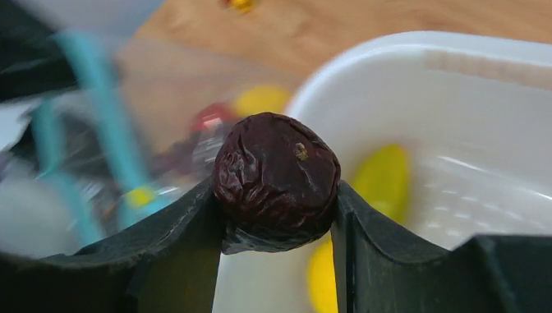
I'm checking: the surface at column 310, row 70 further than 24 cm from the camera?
Yep
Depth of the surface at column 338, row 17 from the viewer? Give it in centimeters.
Approx. 46.0 cm
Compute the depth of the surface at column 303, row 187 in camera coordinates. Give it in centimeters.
Approx. 12.0 cm
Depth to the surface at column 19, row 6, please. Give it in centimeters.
Approx. 20.9 cm
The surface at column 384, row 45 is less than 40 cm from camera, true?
Yep
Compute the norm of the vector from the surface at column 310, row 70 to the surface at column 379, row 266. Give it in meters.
Approx. 0.410 m
